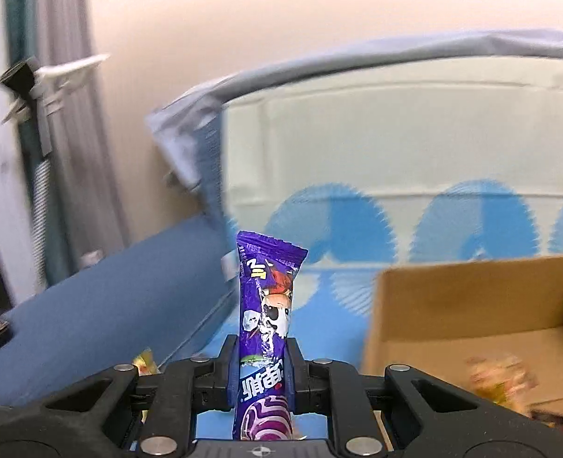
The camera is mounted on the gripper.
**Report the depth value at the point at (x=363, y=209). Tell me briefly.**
Depth: 25.7 inches.

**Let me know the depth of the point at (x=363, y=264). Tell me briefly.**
Maybe 25.9 inches.

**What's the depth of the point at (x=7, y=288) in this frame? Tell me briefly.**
Looks like 34.6 inches.

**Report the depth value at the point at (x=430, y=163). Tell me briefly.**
Maybe 24.0 inches.

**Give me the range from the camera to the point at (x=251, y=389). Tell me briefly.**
Around 4.6 inches.

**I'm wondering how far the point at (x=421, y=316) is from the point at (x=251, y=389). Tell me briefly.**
roughly 13.4 inches

